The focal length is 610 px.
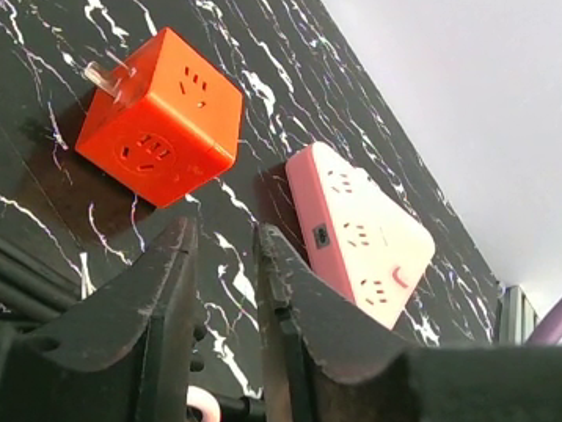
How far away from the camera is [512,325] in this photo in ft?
2.458

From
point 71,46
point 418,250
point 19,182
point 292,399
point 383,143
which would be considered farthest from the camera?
point 383,143

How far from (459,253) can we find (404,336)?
22.2cm

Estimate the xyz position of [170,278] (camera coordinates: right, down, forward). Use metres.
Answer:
(-0.019, 0.012, 0.106)

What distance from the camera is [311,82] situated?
1.905 ft

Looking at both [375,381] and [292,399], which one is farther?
[292,399]

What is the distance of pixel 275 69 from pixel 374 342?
0.469 m

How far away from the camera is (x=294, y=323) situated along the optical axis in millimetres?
89

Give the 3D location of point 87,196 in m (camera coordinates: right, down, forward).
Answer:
(-0.097, -0.007, 0.299)

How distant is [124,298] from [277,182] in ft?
1.173

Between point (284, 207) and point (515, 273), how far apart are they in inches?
19.33

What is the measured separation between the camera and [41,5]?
12.83 inches

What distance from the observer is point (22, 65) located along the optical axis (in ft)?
0.977

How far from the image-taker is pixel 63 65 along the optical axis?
0.322 m

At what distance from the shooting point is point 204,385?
0.312 meters

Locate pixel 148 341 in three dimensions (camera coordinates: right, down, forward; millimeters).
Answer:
(-18, 17, 81)

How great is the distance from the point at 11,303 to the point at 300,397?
6.61 inches

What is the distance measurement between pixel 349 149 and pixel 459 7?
0.259m

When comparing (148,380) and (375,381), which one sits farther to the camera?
(148,380)

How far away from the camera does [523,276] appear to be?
2.704 feet

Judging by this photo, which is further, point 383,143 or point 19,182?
point 383,143

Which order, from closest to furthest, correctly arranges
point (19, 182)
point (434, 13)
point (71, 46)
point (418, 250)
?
point (19, 182) < point (71, 46) < point (418, 250) < point (434, 13)

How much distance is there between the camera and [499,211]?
79.2cm
